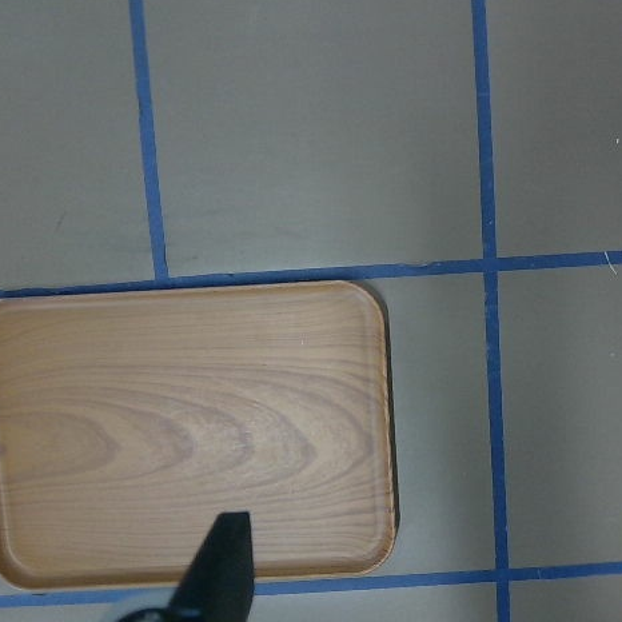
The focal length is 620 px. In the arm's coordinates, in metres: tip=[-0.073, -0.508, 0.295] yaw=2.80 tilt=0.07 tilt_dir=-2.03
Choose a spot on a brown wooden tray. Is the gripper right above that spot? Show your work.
Brown wooden tray: pixel (136, 415)
Going straight down, the gripper lands at: (405, 361)
Gap right in the picture ≈ -0.203 m
Gap up in the picture ≈ -0.036 m
Picture right, in the arm's axes = (cos(yaw), sin(yaw)) = (cos(2.80), sin(2.80)) = (-0.942, 0.335)
Picture up, in the arm's axes = (-sin(yaw), cos(yaw)) = (-0.335, -0.942)
Move = gap right × picture right + gap up × picture up = -0.203 × (-0.942, 0.335) + (-0.036) × (-0.335, -0.942) = (0.203, -0.034) m
Target = tip + move = (-0.073, -0.508) + (0.203, -0.034) = (0.130, -0.542) m
Length of the move = √(0.203² + (-0.034)²) = 0.206 m
Lined up (within 0.02 m)? 0.206 ≥ 0.02, so no
